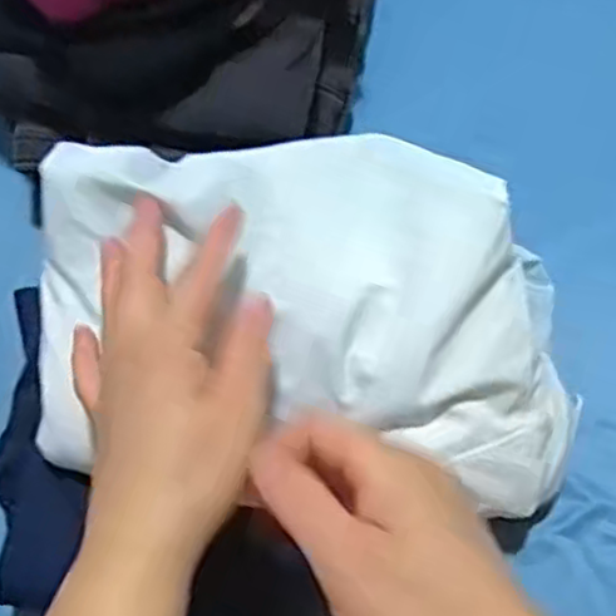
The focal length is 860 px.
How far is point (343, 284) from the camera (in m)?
0.417
